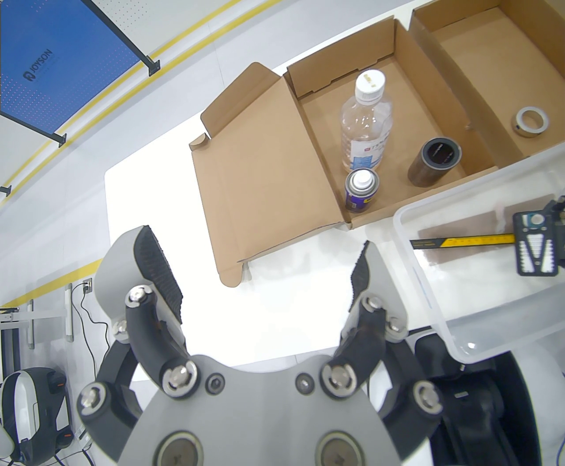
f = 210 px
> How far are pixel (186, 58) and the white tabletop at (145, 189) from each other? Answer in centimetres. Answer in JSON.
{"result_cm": 195.0}
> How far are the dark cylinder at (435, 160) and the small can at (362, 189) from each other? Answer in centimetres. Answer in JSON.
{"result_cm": 13.4}
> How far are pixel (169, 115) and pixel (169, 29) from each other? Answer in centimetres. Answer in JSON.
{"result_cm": 78.3}
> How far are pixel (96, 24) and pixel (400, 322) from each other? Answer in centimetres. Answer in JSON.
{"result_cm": 263.7}
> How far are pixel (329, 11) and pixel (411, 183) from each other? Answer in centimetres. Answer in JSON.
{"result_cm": 185.8}
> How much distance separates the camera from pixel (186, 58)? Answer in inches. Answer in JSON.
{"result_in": 70.6}
